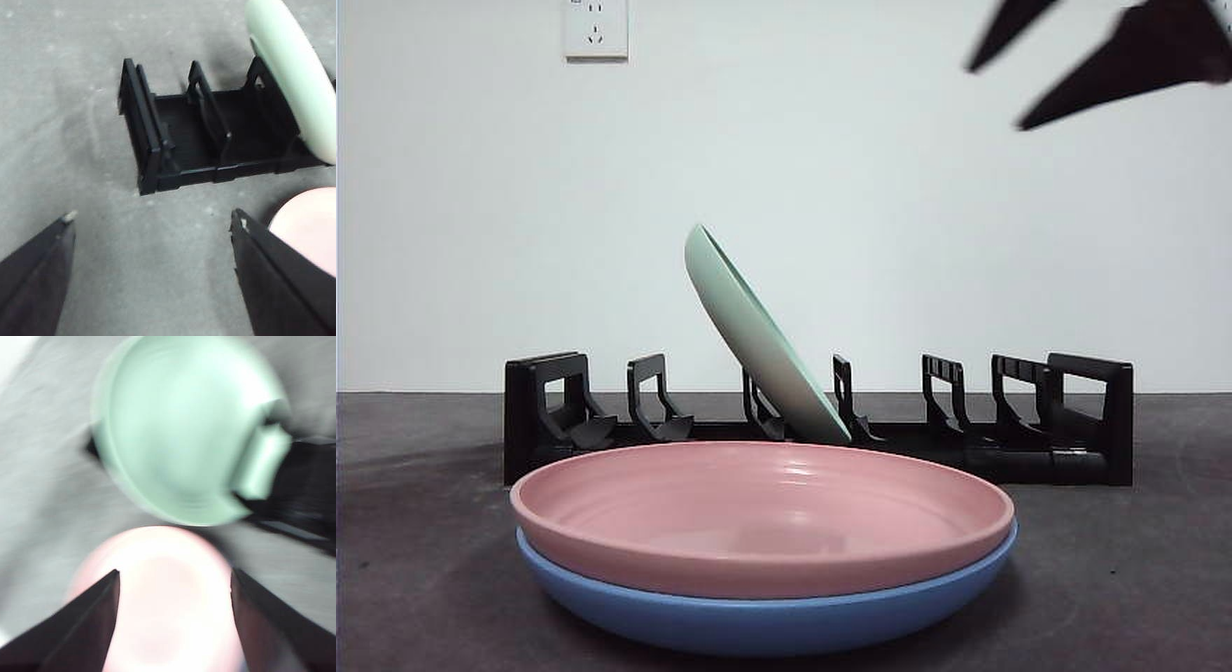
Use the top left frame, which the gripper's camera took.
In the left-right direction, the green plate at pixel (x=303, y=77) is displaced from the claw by 12cm right.
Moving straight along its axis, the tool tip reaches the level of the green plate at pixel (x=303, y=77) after 21cm.
